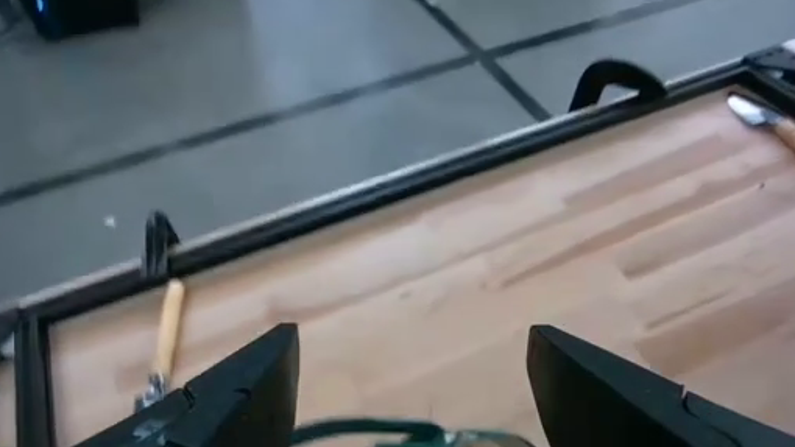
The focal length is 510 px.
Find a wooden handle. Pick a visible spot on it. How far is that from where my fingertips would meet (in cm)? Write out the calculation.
Where the fingertips would meet: pixel (412, 349), depth ≈ 11.0 cm
Wooden handle: pixel (173, 288), depth ≈ 46.7 cm
Ahead = object depth - fingertip depth = 46.7 - 11.0 = 35.7 cm
Right of the fingertips ≈ -18.8 cm
Down from the fingertips ≈ 0.7 cm
Straight-line distance = sqrt(ahead^2 + right^2 + down^2) = sqrt(35.7^2 + (-18.8)^2 + 0.7^2) = 40.4 cm
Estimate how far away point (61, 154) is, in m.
1.921
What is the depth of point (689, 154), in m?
0.572
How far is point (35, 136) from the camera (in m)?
1.990
